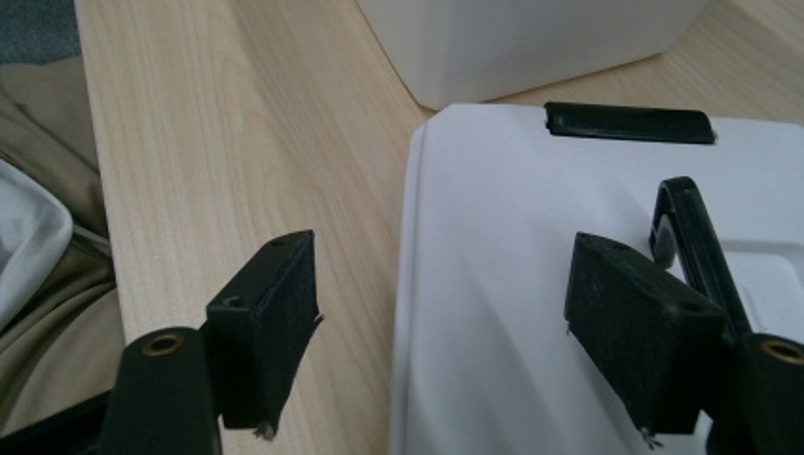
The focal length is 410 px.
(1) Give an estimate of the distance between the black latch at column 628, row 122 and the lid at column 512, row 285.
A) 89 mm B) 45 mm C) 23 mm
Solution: A)
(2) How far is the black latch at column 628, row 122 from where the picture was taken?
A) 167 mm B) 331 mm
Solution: A)
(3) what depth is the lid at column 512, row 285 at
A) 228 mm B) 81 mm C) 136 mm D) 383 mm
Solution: C)
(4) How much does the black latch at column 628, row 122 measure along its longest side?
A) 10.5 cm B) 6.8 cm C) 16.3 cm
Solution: B)
